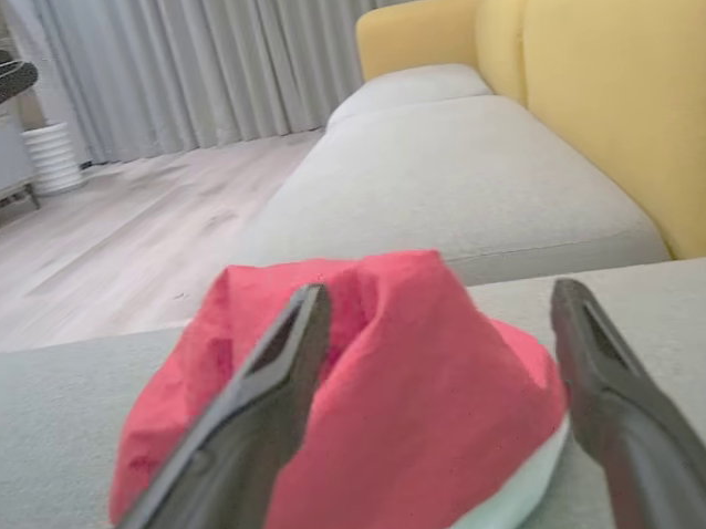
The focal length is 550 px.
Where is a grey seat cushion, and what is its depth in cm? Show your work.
Location: (444, 176)
Opposite edges: (255, 218), (602, 174)
Span in pixels = √((602 - 255)² + (218 - 174)²) = 350 px
True span ≈ 50.5 cm
Depth = focal length × true span / span in pixels = 550 × 50.5 / 350 = 79.4 cm
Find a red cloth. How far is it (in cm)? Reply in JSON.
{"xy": [438, 401], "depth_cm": 19.6}
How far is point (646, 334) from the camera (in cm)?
33.9
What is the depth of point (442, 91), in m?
1.82
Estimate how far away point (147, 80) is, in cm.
355.3
